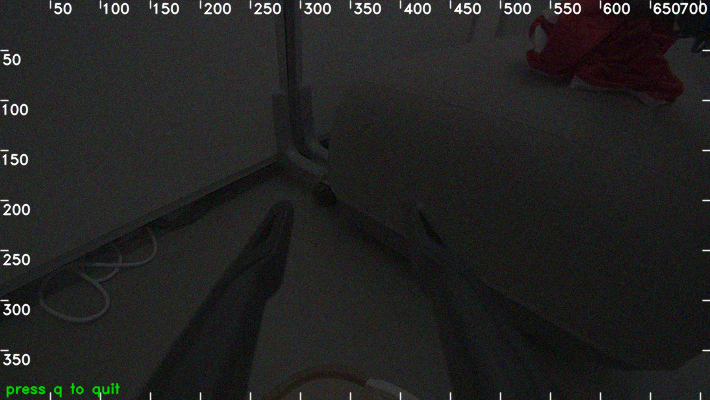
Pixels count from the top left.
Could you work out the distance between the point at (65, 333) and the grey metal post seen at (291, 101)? 61.0cm
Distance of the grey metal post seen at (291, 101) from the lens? 71.1cm
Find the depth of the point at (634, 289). 28.4cm
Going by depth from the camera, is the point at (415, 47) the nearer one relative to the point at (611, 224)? No
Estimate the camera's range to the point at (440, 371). 42.7cm
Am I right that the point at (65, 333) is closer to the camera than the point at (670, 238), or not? No
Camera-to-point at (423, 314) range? 50.1cm
